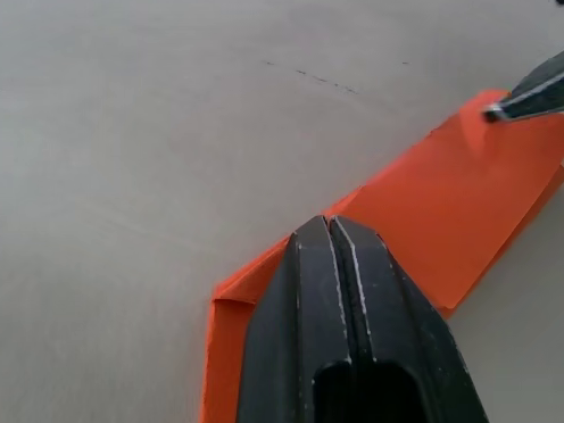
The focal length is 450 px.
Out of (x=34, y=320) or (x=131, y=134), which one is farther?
(x=131, y=134)

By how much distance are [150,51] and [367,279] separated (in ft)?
0.402

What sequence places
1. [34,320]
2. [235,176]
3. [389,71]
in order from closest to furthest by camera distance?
[34,320]
[235,176]
[389,71]

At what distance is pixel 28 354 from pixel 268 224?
59 millimetres

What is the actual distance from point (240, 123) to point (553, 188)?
98mm

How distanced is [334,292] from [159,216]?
0.198ft

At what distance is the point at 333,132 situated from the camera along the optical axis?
143mm

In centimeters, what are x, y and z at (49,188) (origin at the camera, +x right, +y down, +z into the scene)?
(-5.8, -0.6, 11.3)

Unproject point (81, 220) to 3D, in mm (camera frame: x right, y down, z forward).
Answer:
(-48, 2, 108)

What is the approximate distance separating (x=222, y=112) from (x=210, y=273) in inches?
2.29

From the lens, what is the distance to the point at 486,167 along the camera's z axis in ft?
0.404

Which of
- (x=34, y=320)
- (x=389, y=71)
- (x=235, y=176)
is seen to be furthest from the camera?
(x=389, y=71)

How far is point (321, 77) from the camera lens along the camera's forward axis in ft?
0.525

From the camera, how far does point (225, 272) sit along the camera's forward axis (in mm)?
105

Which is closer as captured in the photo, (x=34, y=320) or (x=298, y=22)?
(x=34, y=320)

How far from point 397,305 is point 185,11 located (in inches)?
5.90

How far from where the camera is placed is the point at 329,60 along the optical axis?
0.167 metres

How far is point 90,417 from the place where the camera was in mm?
83

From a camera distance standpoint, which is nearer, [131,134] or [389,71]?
[131,134]

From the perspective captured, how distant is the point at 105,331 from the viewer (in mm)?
93

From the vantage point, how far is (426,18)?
0.649ft

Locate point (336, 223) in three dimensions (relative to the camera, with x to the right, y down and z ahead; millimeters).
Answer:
(11, 2, 91)

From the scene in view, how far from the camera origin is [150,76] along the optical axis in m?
0.145
